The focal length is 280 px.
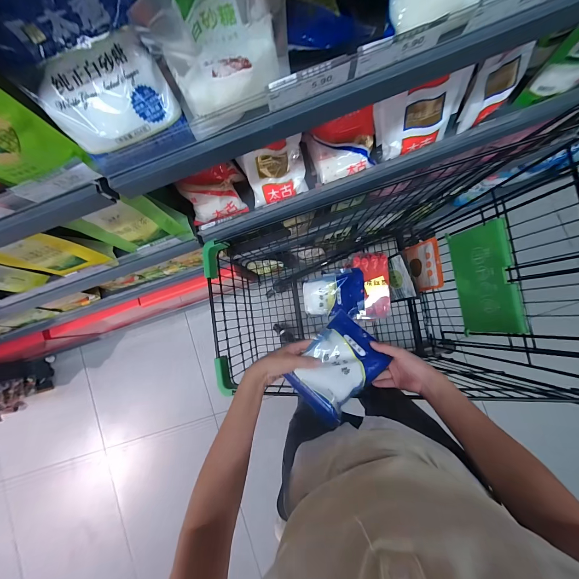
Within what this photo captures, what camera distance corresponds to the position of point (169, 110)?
0.313m

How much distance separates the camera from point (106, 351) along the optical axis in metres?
1.342

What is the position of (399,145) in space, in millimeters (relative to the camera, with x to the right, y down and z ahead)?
(225, -294, 567)

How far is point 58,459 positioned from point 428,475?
1764mm

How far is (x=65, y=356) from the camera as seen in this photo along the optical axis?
4.368 ft

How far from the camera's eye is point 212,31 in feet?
0.872

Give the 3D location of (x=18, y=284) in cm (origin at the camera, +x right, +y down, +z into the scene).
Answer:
(-62.0, -1.1, 63.6)

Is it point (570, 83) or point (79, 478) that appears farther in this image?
point (79, 478)

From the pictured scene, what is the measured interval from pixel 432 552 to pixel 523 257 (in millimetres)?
599

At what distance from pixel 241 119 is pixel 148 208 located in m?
0.265

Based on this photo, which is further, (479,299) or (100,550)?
(100,550)

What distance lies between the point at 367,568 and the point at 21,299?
864mm

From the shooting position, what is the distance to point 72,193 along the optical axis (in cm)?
37.3

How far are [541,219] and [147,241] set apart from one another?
799mm

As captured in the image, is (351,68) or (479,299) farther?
(479,299)

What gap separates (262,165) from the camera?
1.873ft

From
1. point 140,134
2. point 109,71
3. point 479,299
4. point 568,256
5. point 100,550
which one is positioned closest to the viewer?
point 109,71

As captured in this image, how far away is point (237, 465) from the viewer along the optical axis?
38.8cm

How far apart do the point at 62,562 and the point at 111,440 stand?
624mm

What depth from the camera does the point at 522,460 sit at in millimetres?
346

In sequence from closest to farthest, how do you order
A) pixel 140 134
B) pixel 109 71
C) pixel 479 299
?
pixel 109 71
pixel 140 134
pixel 479 299

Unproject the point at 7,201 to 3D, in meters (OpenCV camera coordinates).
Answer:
(-0.356, -0.111, 0.351)

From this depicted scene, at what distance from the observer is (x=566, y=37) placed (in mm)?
458
